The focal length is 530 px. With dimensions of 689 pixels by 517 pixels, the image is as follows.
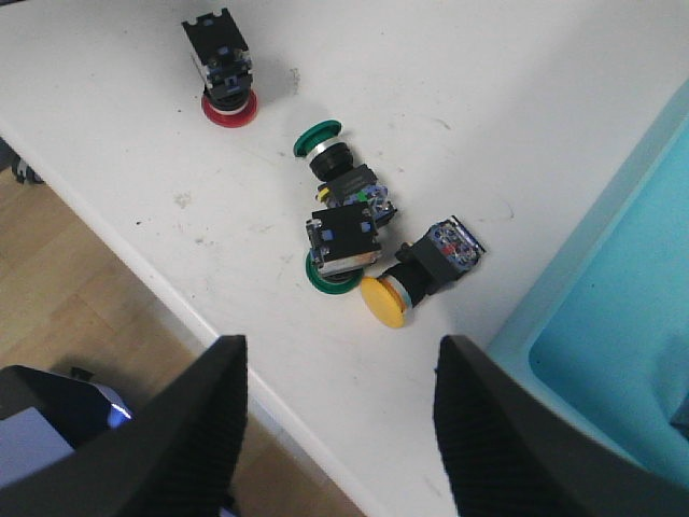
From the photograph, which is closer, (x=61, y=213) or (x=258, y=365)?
(x=258, y=365)

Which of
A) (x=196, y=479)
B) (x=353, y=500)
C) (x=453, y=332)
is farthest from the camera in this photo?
(x=453, y=332)

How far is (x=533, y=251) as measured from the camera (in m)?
0.37

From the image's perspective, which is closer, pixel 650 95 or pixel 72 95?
pixel 72 95

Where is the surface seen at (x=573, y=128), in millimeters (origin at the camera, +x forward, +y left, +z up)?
(401, -174, 88)

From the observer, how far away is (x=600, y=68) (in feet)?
1.38

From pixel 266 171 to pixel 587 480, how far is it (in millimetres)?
323

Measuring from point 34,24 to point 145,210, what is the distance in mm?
155

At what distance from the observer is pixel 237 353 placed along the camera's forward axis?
0.10 metres

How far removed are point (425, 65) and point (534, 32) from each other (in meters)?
0.10

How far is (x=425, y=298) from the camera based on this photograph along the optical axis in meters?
0.35

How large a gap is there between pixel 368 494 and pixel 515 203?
0.710 feet

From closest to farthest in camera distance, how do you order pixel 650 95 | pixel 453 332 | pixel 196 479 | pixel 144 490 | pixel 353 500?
1. pixel 144 490
2. pixel 196 479
3. pixel 353 500
4. pixel 453 332
5. pixel 650 95

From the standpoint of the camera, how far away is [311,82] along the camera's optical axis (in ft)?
1.29

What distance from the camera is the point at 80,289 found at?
3.391 feet

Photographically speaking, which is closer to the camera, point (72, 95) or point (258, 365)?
point (258, 365)

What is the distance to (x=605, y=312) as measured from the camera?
35.5cm

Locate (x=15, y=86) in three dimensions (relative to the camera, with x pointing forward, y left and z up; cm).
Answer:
(35.7, 21.7, 10.6)

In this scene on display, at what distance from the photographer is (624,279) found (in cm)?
36.4

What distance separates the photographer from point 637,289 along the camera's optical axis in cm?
36.3

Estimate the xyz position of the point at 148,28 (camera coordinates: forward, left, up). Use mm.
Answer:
(375, 135, 152)

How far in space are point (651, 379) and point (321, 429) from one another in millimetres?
215

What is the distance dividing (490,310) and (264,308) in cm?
14.9
